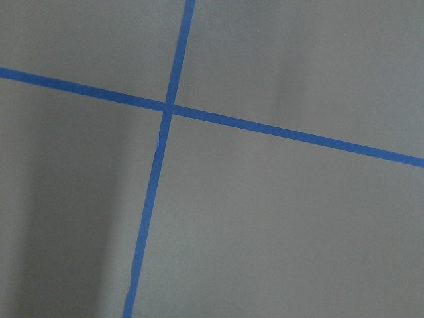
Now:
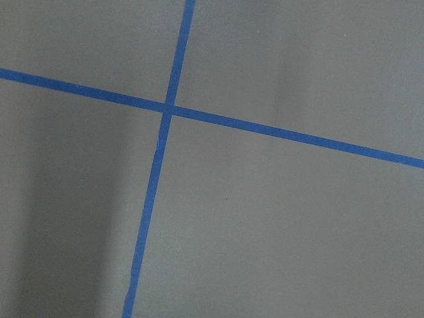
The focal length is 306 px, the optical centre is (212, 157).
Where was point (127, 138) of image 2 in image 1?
[127, 138]
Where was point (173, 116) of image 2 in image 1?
[173, 116]
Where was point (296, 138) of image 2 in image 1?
[296, 137]
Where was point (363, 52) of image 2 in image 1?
[363, 51]
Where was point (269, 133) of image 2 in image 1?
[270, 132]
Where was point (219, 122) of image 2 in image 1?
[219, 122]
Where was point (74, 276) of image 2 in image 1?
[75, 275]
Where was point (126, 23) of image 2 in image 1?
[127, 22]
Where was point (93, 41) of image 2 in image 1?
[93, 40]
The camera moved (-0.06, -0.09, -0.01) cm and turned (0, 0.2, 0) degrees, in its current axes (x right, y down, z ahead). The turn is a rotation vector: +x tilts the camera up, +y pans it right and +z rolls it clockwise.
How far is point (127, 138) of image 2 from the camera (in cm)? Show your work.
Match in image 1: (127, 138)
Lens distortion: small
With the camera's turn undone = (127, 138) rotated by (0, -0.2, 0) degrees = (126, 138)
Parallax in x = 126 - 127 = -1 px, too small to triangulate
Depth by eye ≈ 32.6 cm
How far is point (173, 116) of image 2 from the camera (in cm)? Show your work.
Match in image 1: (173, 116)
Lens distortion: small
With the camera's turn undone = (173, 116) rotated by (0, -0.2, 0) degrees = (172, 116)
Parallax in x = 172 - 173 = -1 px, too small to triangulate
Depth by eye ≈ 33.1 cm
